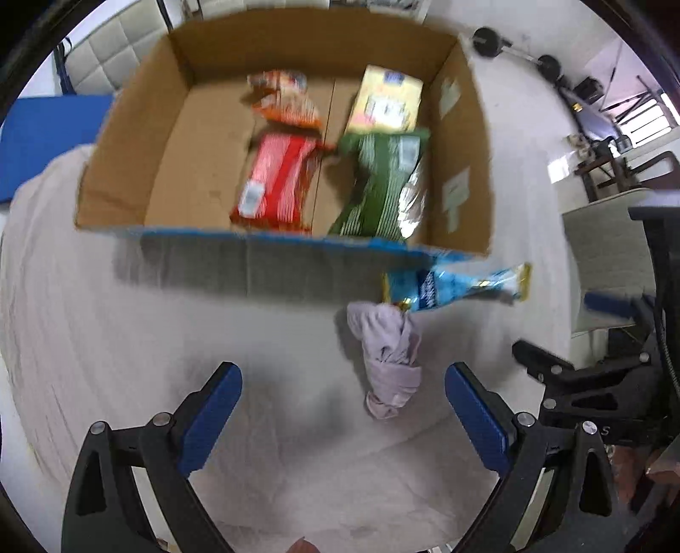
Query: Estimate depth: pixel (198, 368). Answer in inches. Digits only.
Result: 10.2
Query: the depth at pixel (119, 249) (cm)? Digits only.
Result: 25.3
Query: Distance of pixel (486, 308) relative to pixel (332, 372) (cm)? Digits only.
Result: 20.1
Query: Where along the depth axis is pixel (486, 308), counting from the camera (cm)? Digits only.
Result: 28.9
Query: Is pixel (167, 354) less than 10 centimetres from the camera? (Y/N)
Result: N
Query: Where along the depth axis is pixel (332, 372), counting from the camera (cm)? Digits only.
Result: 27.3
